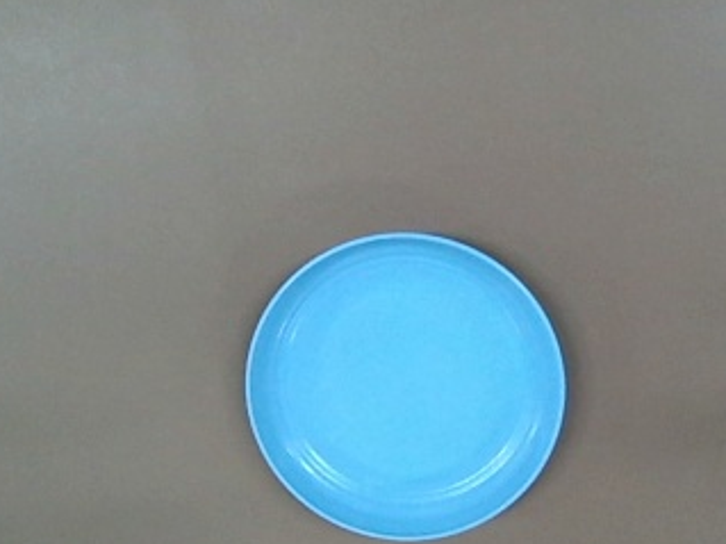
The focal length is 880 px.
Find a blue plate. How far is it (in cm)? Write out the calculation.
Location: (403, 385)
Opposite edges: (246, 386), (565, 386)
Apparent size = 565 - 246 = 319 px
Real size ≈ 20.0 cm
Depth = focal length × real size / apparent size = 880 × 20.0 / 319 = 55.2 cm
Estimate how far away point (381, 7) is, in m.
0.52
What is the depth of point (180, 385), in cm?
57.6
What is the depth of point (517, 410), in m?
0.56
